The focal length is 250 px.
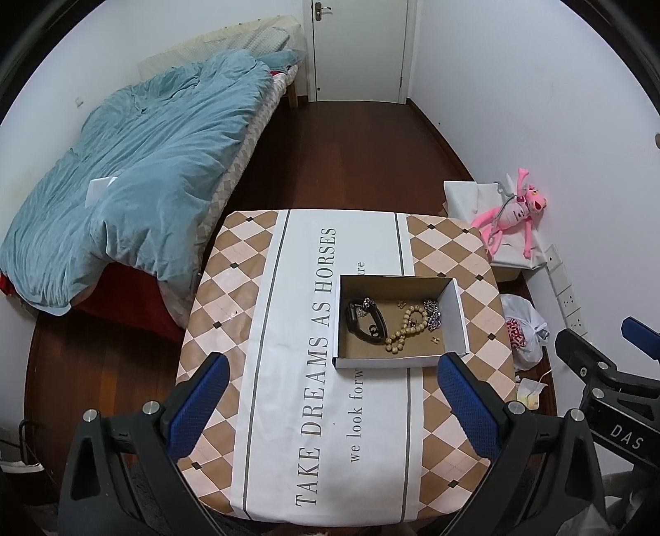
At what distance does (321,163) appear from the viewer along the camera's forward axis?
1.361 meters

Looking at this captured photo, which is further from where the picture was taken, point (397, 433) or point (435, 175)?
point (435, 175)

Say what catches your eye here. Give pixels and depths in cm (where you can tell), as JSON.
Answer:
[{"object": "shallow cardboard box", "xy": [399, 319], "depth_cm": 39.0}, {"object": "heavier silver chain", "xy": [433, 315]}, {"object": "small silver chain", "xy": [366, 306]}, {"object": "desk", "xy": [288, 351], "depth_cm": 36.7}, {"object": "blue quilt", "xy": [132, 164]}]

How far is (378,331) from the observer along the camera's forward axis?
376 millimetres

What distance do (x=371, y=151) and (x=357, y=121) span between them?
50.4cm

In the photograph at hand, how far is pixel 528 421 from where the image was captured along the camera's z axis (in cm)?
5.4

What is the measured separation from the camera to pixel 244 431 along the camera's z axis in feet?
0.985

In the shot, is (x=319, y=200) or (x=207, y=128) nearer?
(x=207, y=128)

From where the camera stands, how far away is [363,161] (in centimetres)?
137.1

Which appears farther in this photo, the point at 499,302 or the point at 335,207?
the point at 335,207

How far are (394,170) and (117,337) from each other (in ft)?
5.492

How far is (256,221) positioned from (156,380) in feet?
2.487

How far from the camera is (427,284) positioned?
14.34 inches

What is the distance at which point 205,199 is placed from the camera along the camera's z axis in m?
0.508

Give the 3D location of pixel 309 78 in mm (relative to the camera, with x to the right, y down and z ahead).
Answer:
(-204, -1808, 1722)

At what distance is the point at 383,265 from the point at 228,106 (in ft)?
2.362

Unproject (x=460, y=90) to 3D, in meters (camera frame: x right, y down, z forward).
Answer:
(0.757, -1.129, 1.037)

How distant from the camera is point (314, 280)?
430 mm
